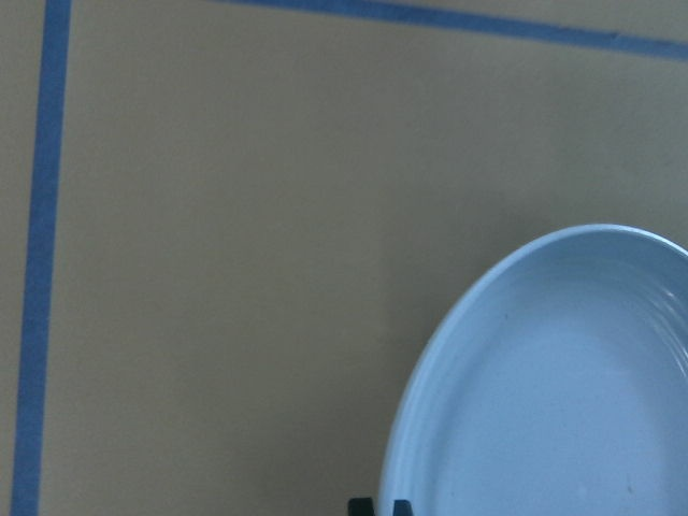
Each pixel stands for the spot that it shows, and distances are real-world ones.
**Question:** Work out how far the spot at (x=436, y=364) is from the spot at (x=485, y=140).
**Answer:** ~0.117 m

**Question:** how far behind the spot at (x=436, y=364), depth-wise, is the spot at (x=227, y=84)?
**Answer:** The gap is 0.032 m.

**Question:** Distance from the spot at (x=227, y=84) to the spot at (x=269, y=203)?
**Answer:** ~0.056 m

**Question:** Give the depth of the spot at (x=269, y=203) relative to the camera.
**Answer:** Approximately 0.220 m.

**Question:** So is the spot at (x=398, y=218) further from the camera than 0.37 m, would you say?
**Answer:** no

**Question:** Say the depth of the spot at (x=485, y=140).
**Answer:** Approximately 0.243 m.

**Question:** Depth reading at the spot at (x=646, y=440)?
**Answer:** That's 0.219 m.

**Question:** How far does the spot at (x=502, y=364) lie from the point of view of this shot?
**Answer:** It's about 0.201 m away.

